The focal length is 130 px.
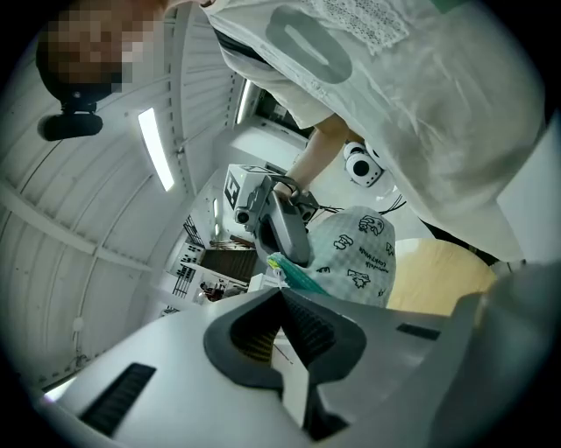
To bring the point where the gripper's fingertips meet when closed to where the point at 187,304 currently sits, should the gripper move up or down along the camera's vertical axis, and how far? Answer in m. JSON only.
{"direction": "down", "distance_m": 1.647}

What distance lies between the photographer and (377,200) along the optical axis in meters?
1.266

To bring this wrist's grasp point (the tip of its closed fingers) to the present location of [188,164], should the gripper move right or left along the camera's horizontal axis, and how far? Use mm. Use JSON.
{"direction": "left", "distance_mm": 1817}

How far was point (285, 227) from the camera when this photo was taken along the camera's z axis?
14.6 cm

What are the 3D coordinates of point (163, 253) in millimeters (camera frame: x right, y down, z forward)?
(-2614, 662, 2392)

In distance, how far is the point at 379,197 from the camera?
124.8cm

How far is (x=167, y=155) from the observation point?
173.5 cm

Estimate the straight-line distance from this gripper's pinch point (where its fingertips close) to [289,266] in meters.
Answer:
0.020

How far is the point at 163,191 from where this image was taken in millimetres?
2055

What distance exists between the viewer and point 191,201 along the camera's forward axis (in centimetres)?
309.8

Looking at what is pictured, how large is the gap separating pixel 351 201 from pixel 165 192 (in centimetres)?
332.0

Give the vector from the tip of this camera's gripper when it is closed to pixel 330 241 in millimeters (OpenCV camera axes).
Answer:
(50, -34, 36)

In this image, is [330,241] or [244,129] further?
[244,129]

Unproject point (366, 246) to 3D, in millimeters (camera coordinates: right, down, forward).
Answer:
(107, 27, 143)

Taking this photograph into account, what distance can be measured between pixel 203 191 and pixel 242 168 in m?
4.054

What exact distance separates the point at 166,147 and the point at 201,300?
7992mm

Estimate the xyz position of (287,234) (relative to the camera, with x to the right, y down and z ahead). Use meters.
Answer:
(0.008, 0.012, 0.142)

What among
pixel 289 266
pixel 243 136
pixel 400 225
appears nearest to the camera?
pixel 289 266

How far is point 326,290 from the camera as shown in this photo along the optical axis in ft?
0.364

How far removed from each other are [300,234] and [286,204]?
46mm

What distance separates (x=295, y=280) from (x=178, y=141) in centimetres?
280.7

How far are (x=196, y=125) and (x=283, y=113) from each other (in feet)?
10.365

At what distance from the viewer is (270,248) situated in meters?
0.178

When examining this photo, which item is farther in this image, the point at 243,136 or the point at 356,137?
the point at 243,136

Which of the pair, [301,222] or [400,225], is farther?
[400,225]

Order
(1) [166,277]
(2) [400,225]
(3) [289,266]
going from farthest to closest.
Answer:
(1) [166,277] → (2) [400,225] → (3) [289,266]

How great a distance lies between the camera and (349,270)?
4.89 inches
